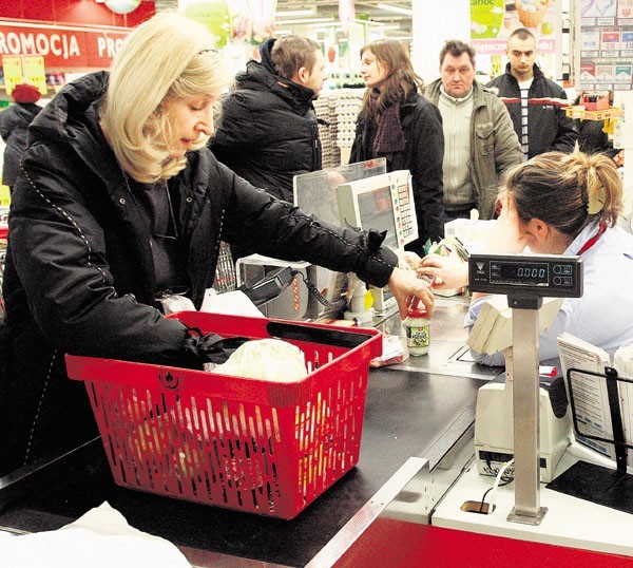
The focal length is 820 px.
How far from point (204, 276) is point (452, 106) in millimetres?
3606

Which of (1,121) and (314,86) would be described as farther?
(1,121)

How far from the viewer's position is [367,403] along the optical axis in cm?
213

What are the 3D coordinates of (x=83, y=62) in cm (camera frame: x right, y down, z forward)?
(-306, -291, 1083)

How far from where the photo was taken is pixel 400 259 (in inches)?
101

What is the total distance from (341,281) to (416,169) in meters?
1.89

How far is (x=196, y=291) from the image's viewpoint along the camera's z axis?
6.50 feet

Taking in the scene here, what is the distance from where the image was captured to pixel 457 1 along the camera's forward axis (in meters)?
8.35

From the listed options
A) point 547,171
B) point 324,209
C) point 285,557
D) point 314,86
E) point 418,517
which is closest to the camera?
point 285,557

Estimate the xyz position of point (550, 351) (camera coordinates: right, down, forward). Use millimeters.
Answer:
(635, 182, 2236)

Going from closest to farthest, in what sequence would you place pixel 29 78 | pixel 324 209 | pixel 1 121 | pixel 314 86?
pixel 324 209 < pixel 314 86 < pixel 1 121 < pixel 29 78

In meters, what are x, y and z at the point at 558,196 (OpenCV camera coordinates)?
(0.66, -0.24, 2.26)

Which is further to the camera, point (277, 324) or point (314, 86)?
point (314, 86)

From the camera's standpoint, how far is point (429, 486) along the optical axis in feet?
5.63

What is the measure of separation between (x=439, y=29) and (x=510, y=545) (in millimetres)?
7474

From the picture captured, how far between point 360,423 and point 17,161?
5.21m

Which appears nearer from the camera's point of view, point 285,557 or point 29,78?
point 285,557

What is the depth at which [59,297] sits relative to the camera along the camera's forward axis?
1487 mm

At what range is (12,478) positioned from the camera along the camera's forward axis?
1646 mm

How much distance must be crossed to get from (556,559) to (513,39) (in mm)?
5206

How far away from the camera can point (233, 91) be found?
13.1 feet

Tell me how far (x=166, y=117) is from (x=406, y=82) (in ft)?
10.5

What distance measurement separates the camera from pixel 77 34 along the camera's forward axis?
10703mm
